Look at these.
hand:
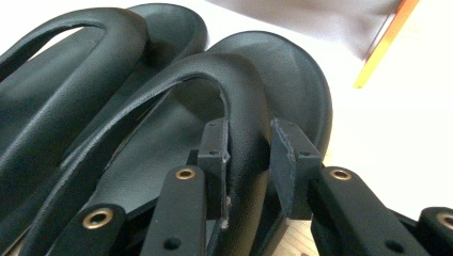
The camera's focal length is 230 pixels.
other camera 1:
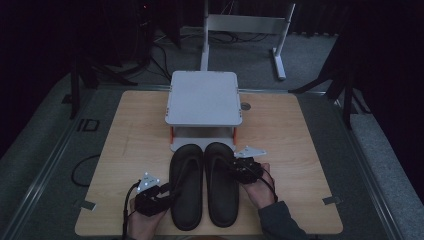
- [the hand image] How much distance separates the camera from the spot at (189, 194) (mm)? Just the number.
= 60
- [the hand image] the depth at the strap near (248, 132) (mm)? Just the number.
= 91
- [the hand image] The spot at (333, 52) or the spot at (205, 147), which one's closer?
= spot at (205, 147)
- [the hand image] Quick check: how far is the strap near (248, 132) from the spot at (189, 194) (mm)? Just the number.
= 39
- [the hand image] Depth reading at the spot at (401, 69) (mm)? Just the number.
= 197
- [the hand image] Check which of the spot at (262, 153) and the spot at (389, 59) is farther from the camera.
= spot at (389, 59)
